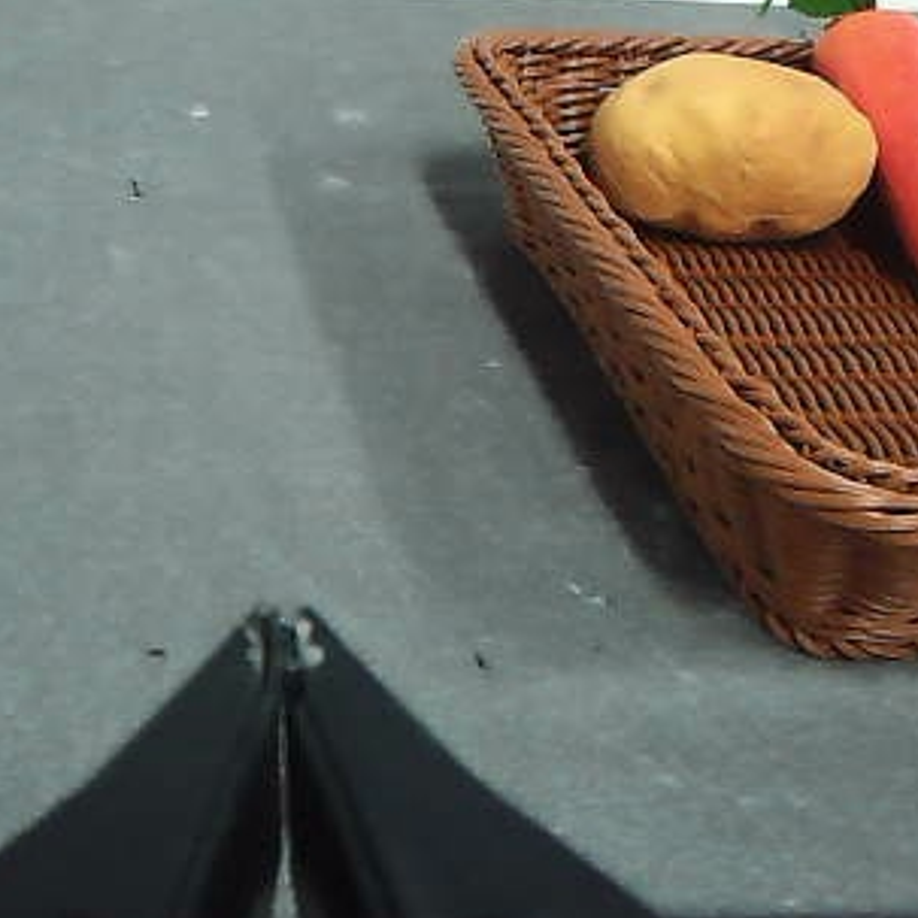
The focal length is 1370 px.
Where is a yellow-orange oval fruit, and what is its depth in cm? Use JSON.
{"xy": [722, 146], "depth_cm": 44.8}
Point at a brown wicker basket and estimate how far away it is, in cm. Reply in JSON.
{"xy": [904, 483], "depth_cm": 26.5}
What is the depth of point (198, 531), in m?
0.334
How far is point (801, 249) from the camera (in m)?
0.479
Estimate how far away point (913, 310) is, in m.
0.444
